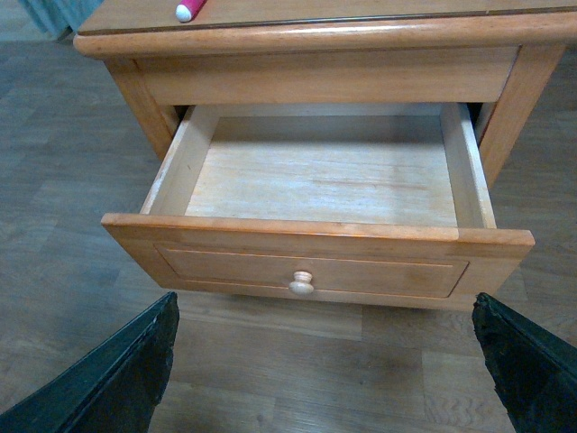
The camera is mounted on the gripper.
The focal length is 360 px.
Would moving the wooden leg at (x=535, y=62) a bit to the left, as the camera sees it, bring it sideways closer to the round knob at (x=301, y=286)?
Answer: yes
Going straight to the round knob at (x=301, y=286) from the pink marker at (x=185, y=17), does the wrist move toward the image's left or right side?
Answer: right
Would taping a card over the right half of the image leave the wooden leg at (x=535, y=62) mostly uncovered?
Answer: no
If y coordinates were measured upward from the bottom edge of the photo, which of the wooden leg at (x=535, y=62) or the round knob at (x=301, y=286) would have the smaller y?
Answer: the round knob
